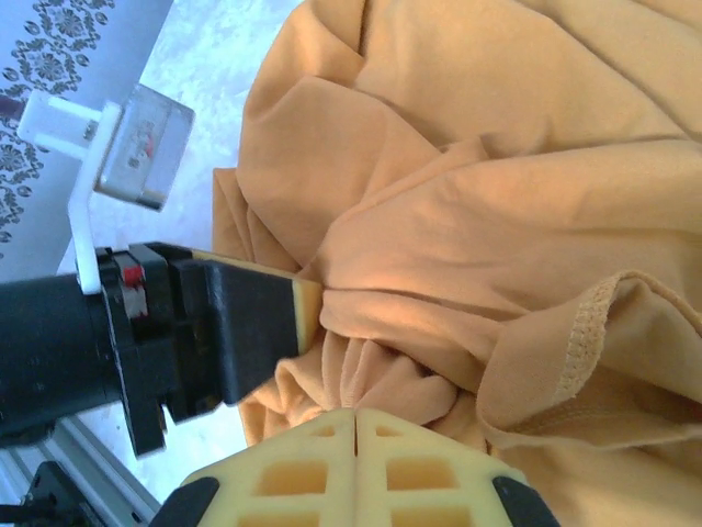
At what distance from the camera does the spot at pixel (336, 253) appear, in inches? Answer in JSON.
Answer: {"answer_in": 8.3}
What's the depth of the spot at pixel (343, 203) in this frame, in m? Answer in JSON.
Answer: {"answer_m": 0.237}
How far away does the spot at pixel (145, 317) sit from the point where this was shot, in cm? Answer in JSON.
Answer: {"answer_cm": 15.2}
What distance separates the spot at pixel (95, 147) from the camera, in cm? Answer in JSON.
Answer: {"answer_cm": 15.2}
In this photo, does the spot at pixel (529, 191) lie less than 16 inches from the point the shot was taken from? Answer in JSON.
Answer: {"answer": true}
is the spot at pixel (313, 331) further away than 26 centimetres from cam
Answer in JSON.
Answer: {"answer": false}
